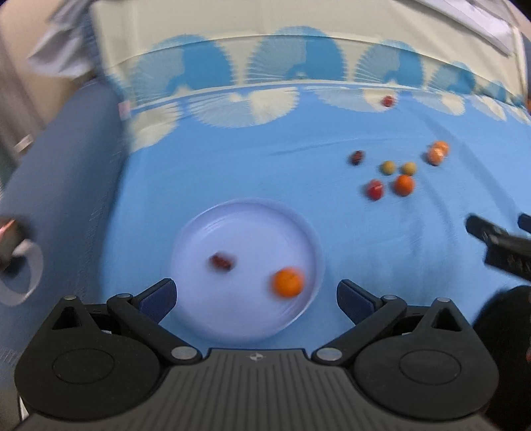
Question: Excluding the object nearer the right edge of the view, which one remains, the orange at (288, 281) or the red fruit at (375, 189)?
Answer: the orange

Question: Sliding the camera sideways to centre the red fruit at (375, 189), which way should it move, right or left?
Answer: right

